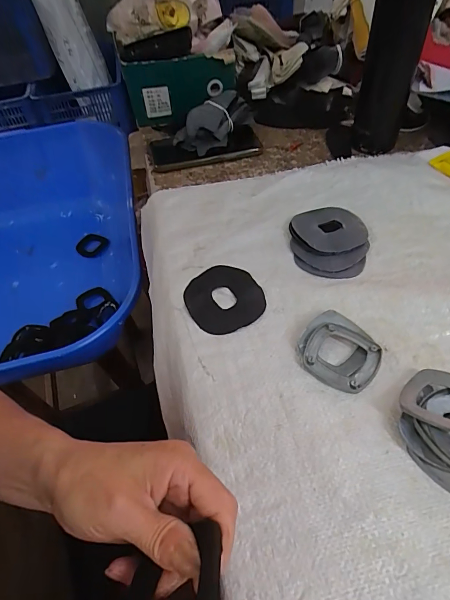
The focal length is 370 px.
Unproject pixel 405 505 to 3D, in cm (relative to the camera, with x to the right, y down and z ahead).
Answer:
(12.8, 14.5, 26.3)

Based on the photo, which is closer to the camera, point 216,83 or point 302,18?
point 216,83

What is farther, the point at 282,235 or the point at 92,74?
the point at 92,74

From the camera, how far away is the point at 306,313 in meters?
0.367

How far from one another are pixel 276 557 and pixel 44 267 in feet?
2.421

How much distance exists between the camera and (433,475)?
272 millimetres

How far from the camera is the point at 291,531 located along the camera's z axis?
256 mm

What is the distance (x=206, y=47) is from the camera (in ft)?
1.974

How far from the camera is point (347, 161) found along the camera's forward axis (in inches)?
20.63

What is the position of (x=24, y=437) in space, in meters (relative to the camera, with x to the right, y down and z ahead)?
(-0.130, 0.089, 0.241)

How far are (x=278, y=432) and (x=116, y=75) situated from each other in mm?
1766

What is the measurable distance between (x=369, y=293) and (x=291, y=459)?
18.6 centimetres

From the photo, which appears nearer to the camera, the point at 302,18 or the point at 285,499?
the point at 285,499

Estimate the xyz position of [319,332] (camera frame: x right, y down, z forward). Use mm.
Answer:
(87, 30, 344)

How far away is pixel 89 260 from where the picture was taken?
79.2 cm

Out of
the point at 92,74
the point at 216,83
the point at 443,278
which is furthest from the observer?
the point at 92,74

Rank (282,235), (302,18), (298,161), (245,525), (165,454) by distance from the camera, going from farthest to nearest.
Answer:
(302,18) → (298,161) → (282,235) → (245,525) → (165,454)

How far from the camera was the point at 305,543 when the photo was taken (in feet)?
0.826

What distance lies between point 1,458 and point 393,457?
278 mm

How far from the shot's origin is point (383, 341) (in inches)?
13.69

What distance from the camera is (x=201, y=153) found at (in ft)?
1.766

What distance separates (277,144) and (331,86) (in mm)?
177

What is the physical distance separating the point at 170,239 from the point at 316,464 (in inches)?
11.63
